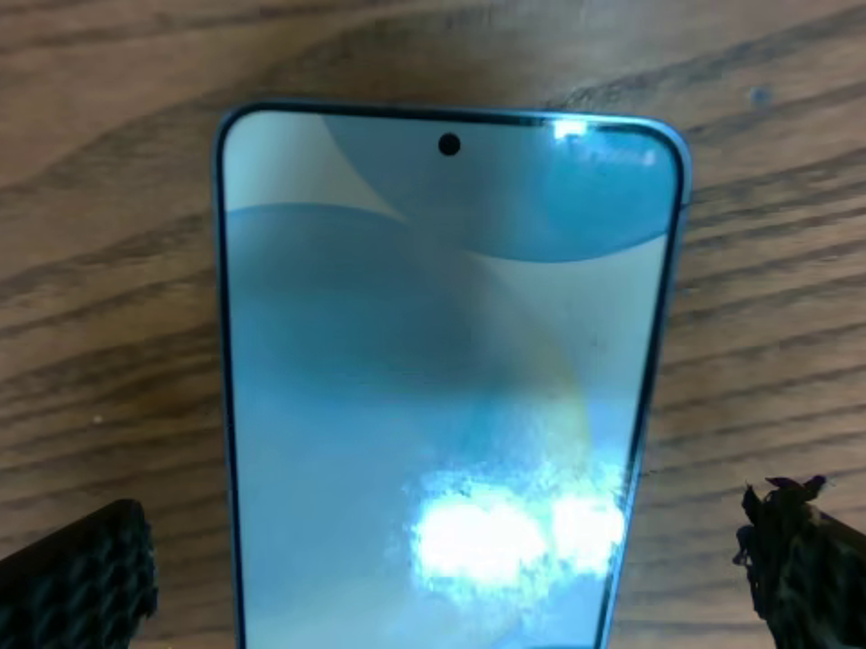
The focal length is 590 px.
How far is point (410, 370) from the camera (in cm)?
10.2
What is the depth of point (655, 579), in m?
0.124
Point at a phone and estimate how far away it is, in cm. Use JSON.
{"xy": [446, 240], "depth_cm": 9.5}
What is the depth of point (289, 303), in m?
0.099
